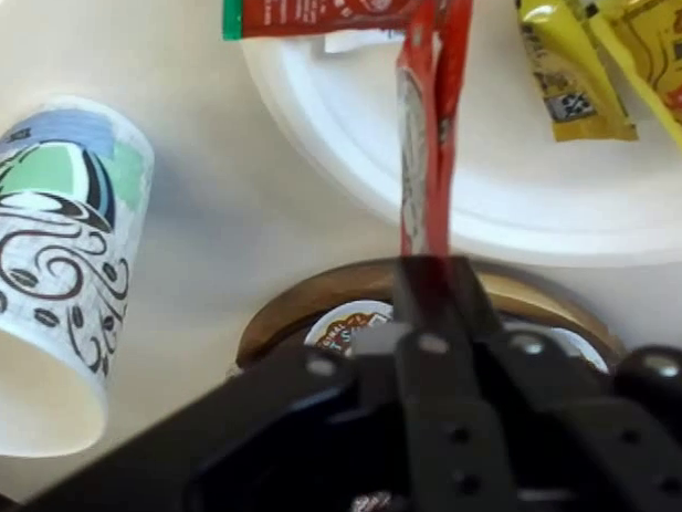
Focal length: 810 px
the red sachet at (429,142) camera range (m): 0.165
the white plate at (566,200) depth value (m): 0.314
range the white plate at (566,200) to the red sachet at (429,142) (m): 0.164
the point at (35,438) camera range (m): 0.283
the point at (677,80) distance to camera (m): 0.271
